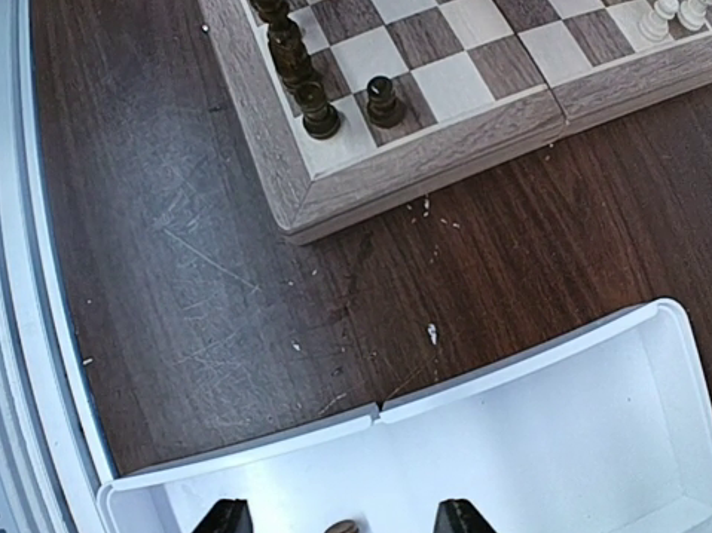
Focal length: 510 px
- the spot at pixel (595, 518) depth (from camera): 20 cm
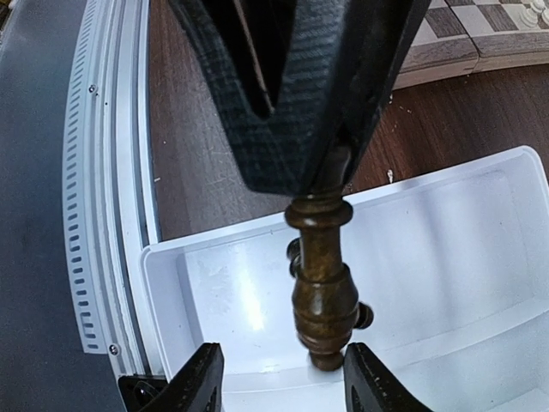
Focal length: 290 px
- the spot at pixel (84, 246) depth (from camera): 24 cm
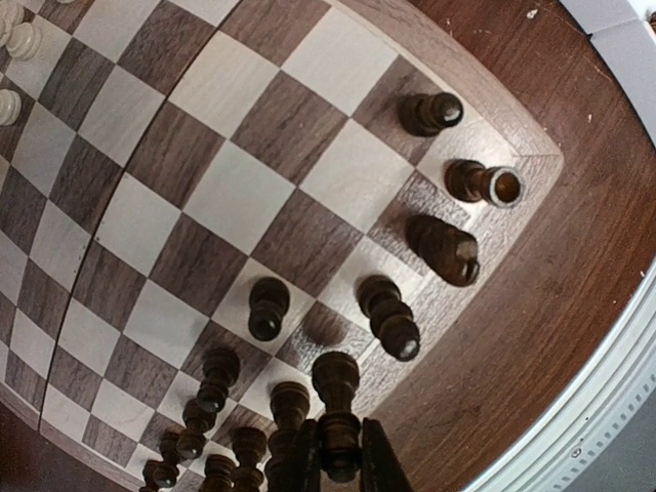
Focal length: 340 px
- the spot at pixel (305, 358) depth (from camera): 14 cm
